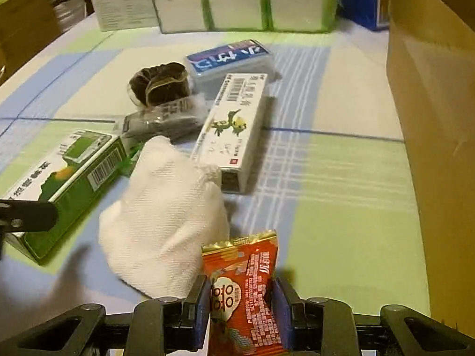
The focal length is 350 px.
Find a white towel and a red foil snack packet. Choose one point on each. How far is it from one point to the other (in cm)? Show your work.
White towel: at (170, 211), depth ≈ 19.2 cm
Red foil snack packet: at (243, 338), depth ≈ 13.2 cm
Gap in the image plane ≈ 6.3 cm
Depth gap = 19.2 - 13.2 = 6.0 cm
Distance = √(gap in the image plane² + depth gap²) = √(6.3² + 6.0²) = 8.7 cm
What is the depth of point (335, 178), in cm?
25.1
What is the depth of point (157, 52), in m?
0.440
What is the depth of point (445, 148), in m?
0.165
